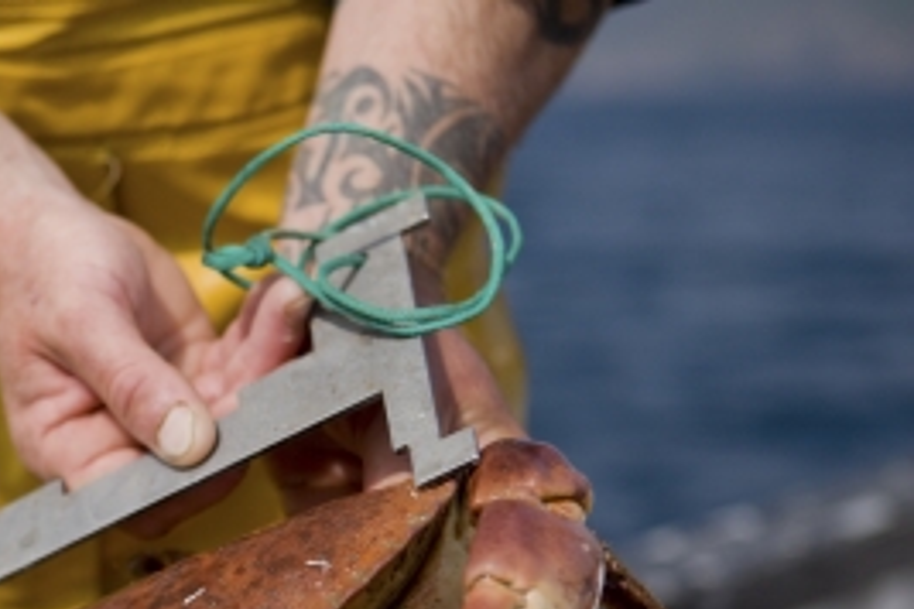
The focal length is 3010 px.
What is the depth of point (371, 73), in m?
0.965
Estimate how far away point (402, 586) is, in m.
0.841
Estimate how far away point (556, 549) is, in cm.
78.6
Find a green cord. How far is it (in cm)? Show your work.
Pixel: (316, 237)
Edges: (203, 227), (518, 254)
Size in the image = sqrt((518 - 203)^2 + (254 - 227)^2) = 316 px
Actual size: about 9.6 cm
Depth = focal length * actual size / size in the image = 3010 * 9.6 / 316 = 91.4 cm
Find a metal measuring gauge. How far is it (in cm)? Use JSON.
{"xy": [148, 484], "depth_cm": 88.3}
